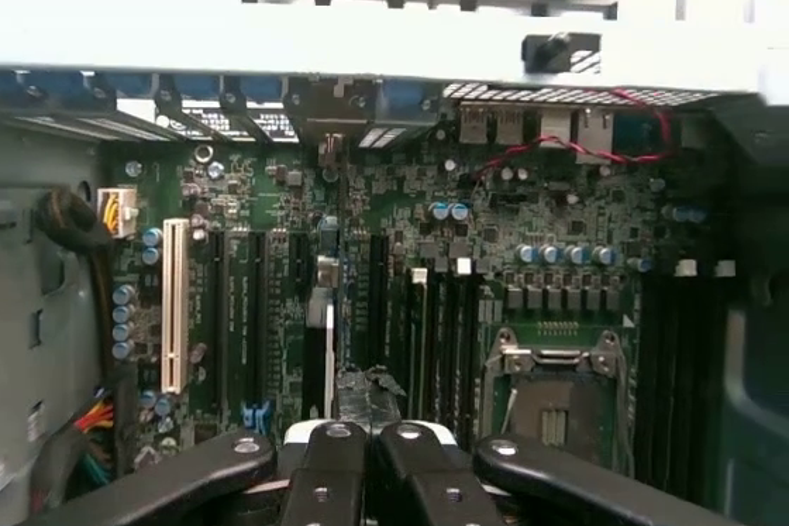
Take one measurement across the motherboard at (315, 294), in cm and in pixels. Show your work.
True size ≈ 27.3 cm
Endpoints: (114, 292), (641, 298)
Apparent size = √((641 − 114)² + (298 − 292)²) = 527 px
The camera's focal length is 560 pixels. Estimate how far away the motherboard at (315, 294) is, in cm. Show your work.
Depth = focal length × true size ÷ apparent size = 560 × 27.3 ÷ 527 = 29.0 cm
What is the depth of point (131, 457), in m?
0.28
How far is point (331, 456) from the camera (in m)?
0.10
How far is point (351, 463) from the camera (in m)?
0.10
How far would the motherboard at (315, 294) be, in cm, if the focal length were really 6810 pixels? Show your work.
Depth = focal length × true size ÷ apparent size = 6810 × 27.3 ÷ 527 = 352.8 cm
